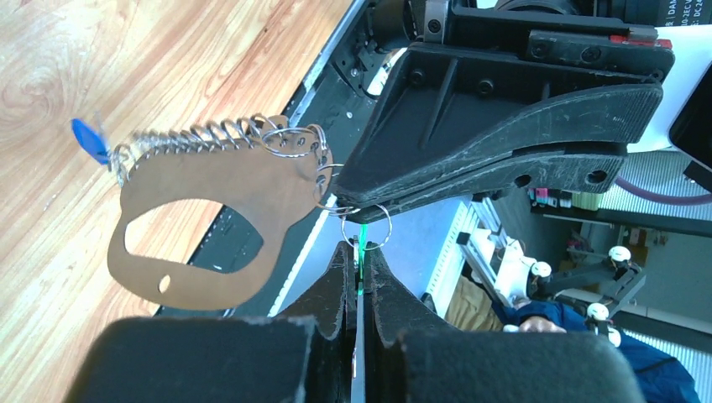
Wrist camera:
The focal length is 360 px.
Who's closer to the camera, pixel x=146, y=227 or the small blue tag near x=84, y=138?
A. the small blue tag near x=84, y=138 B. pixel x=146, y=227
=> A. the small blue tag near x=84, y=138
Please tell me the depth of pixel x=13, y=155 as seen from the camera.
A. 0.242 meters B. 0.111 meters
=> A. 0.242 meters
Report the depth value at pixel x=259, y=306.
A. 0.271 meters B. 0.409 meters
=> B. 0.409 meters
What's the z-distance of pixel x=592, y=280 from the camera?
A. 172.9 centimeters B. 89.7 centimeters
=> B. 89.7 centimeters
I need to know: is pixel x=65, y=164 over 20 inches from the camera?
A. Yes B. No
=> B. No
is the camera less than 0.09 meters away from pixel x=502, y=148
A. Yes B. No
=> B. No
